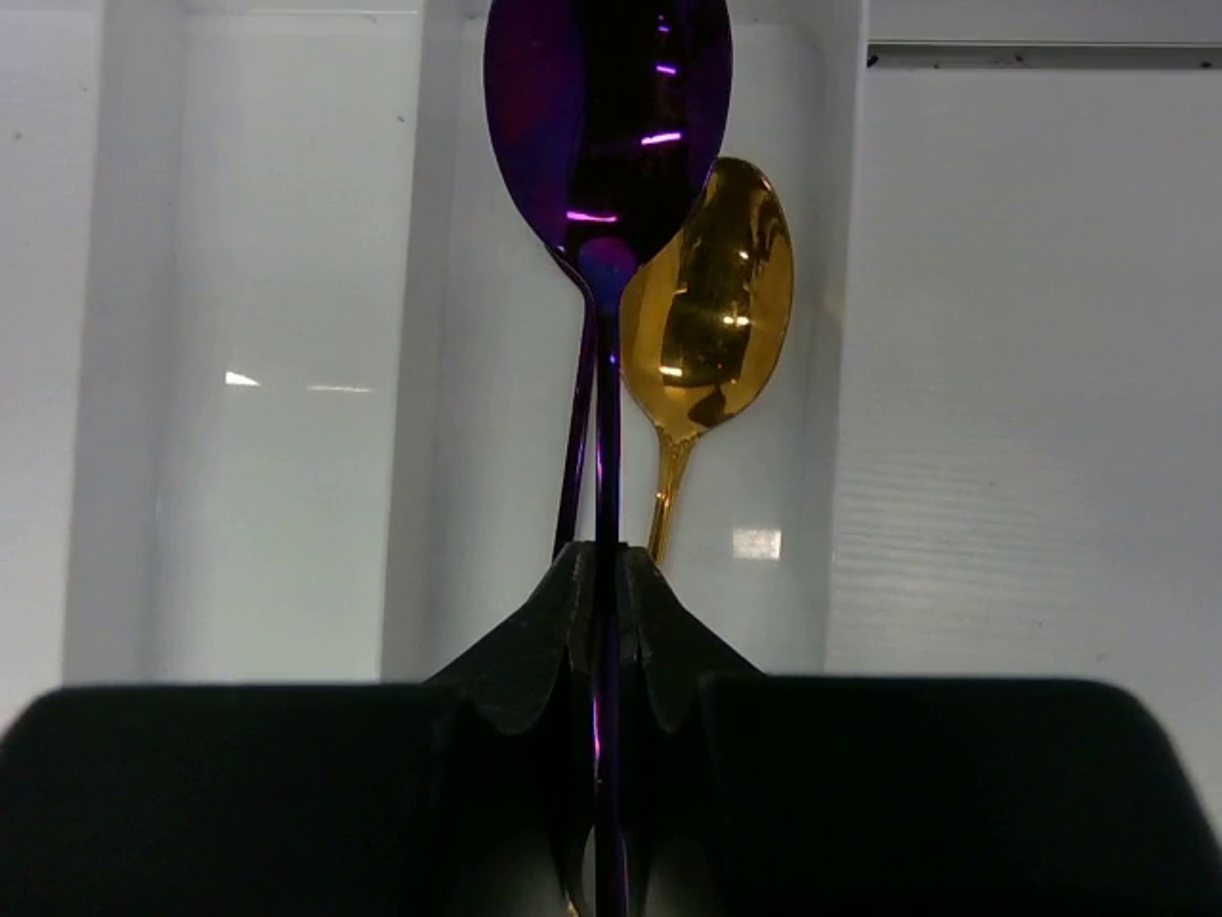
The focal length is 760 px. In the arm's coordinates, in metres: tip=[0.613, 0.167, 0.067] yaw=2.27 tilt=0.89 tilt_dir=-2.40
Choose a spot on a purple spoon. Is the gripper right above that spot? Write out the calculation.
Purple spoon: at (604, 90)
Spot straight below the gripper: (604, 560)
Error right in the image ≈ 0.004 m
Error up in the image ≈ 0.081 m
Image right, in the arm's axes = (cos(yaw), sin(yaw)) = (cos(2.27), sin(2.27)) = (-0.644, 0.765)
Image up, in the arm's axes = (-sin(yaw), cos(yaw)) = (-0.765, -0.644)
Move = error right * image right + error up * image up = 0.004 * (-0.644, 0.765) + 0.081 * (-0.765, -0.644) = (-0.065, -0.049) m
Target = tip + move = (0.613, 0.167) + (-0.065, -0.049) = (0.548, 0.118) m
Distance to move = sqrt((-0.065)^2 + (-0.049)^2) = 0.081 m
Lined up (within 0.02 m)? 0.081 >= 0.02, so no
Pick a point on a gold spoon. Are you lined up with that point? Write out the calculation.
Gold spoon: at (707, 306)
Spot straight below the gripper: (604, 560)
Error right in the image ≈ 0.023 m
Error up in the image ≈ 0.057 m
Image right, in the arm's axes = (cos(yaw), sin(yaw)) = (cos(2.27), sin(2.27)) = (-0.644, 0.765)
Image up, in the arm's axes = (-sin(yaw), cos(yaw)) = (-0.765, -0.644)
Move = error right * image right + error up * image up = 0.023 * (-0.644, 0.765) + 0.057 * (-0.765, -0.644) = (-0.058, -0.019) m
Target = tip + move = (0.613, 0.167) + (-0.058, -0.019) = (0.555, 0.148) m
Distance to move = sqrt((-0.058)^2 + (-0.019)^2) = 0.061 m
Lined up (within 0.02 m)? 0.061 >= 0.02, so no
